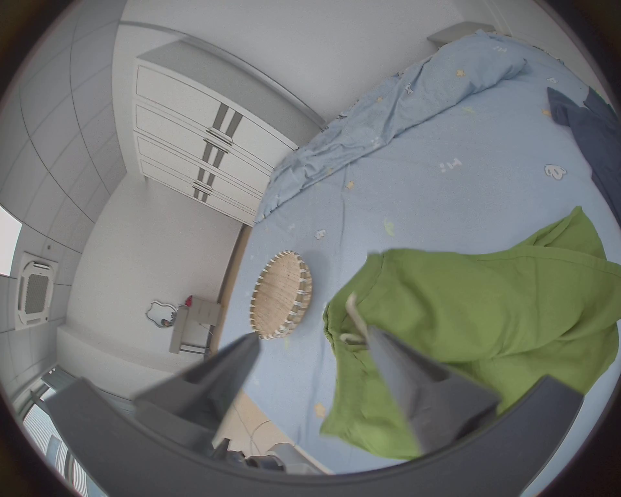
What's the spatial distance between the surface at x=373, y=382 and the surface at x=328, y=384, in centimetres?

13.4 cm

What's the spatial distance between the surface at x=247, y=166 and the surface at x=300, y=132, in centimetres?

54.8 cm

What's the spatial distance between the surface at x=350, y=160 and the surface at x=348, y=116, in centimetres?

28.3 cm

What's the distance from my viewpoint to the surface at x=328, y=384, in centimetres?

30.3 cm

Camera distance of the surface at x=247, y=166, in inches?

53.1 in

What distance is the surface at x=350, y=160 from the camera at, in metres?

0.560 m

